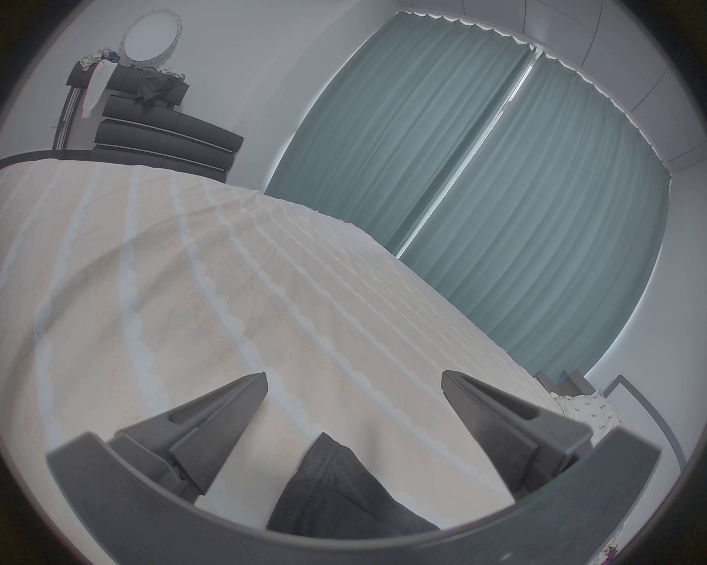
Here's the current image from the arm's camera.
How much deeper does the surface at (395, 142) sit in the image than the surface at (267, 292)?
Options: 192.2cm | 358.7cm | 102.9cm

102.9cm

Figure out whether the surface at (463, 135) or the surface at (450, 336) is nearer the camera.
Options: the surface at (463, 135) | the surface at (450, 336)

the surface at (450, 336)

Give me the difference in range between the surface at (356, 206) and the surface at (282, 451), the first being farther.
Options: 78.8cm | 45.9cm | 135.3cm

135.3cm

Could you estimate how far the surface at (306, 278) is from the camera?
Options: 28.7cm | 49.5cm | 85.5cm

28.7cm

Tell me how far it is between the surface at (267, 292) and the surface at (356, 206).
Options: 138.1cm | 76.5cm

138.1cm

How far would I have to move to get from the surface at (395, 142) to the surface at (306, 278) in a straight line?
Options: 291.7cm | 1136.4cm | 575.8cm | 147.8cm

147.8cm

